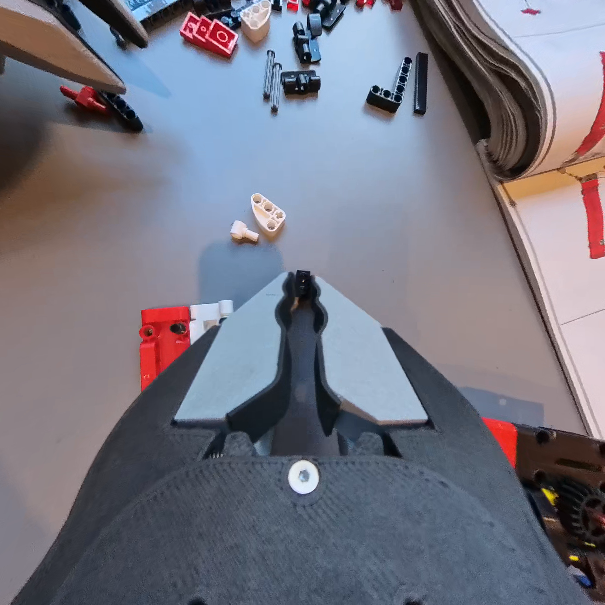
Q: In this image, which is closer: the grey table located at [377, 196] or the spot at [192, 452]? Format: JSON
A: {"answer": "spot at [192, 452]"}
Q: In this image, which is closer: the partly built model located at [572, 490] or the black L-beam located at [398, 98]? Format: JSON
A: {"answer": "partly built model"}
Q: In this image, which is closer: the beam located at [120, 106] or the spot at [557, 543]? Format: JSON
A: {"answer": "spot at [557, 543]"}
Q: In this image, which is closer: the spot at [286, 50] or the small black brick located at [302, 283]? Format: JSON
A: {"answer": "small black brick located at [302, 283]"}
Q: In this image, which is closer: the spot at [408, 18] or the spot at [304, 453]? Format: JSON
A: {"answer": "spot at [304, 453]"}
